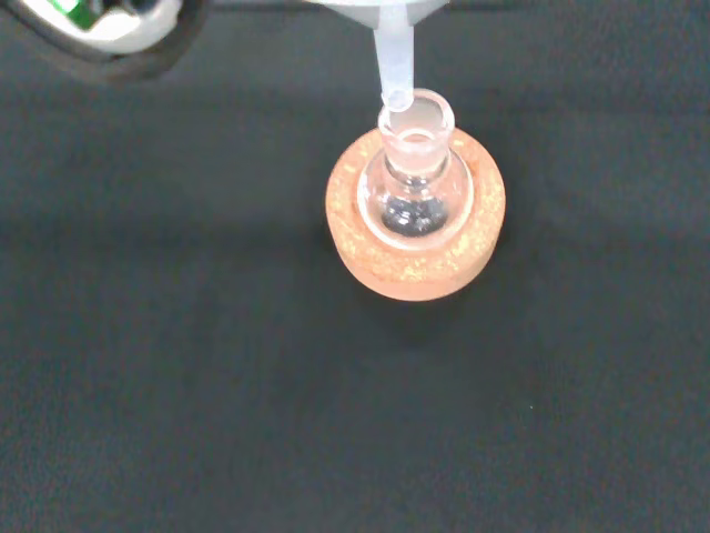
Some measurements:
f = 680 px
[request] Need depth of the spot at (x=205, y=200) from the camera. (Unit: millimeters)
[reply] That's 334 millimeters.
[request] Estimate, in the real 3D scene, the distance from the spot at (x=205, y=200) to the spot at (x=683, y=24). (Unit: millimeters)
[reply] It's about 256 millimeters.
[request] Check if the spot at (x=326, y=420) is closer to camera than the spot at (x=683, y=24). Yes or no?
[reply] yes
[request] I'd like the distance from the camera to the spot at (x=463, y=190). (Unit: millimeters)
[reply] The camera is 289 millimeters from the spot at (x=463, y=190).
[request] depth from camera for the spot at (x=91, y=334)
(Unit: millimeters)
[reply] Its depth is about 317 millimeters.
